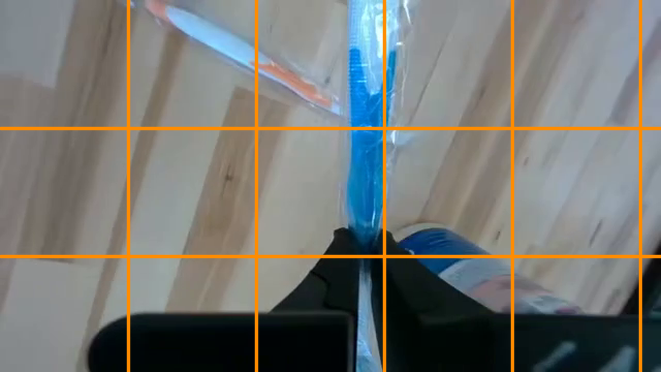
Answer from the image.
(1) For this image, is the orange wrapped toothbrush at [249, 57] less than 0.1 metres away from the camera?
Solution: No
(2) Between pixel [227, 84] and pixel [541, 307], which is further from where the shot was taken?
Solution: Pixel [227, 84]
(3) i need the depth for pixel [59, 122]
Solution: 0.18 metres
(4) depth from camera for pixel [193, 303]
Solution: 0.24 metres
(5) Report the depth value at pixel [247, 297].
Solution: 0.25 metres
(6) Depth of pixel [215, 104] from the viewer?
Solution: 0.21 metres
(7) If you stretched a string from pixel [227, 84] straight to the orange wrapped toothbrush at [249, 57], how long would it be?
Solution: 0.02 metres
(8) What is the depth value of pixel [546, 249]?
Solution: 0.37 metres
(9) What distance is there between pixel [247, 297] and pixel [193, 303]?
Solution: 0.04 metres
